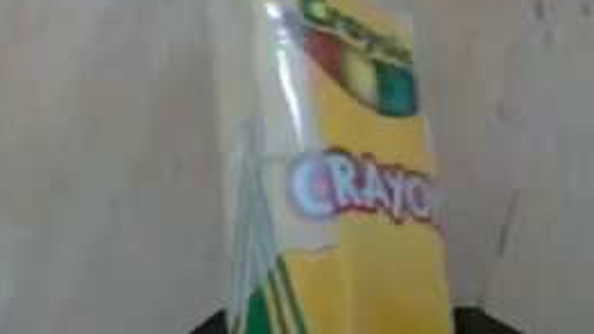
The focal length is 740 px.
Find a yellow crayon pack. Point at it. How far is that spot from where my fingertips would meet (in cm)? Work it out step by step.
Where the fingertips would meet: pixel (342, 333), depth ≈ 11.0 cm
Yellow crayon pack: pixel (348, 301), depth ≈ 8.3 cm
Ahead = object depth - fingertip depth = 8.3 - 11.0 = -2.7 cm
Right of the fingertips ≈ -0.2 cm
Down from the fingertips ≈ -0.8 cm
Distance = √(ahead² + right² + down²) = √((-2.7)² + (-0.2)² + (-0.8)²) = 2.8 cm
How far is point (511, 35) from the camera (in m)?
0.120
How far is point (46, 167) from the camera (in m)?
0.118
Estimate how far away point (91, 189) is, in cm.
11.7
